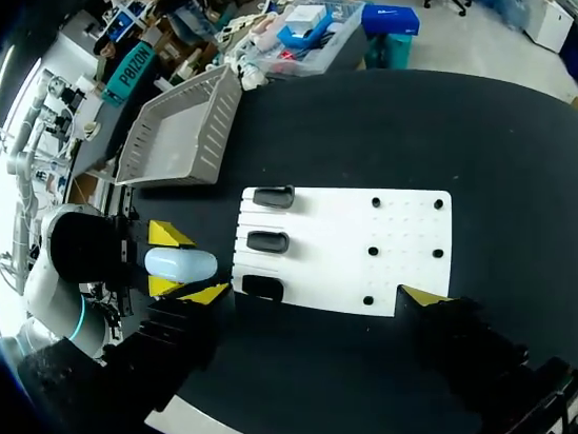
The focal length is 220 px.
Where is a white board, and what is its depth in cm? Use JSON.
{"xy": [327, 271], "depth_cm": 27.1}
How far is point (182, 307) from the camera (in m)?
0.068
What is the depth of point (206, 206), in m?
0.365
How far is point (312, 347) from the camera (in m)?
0.258
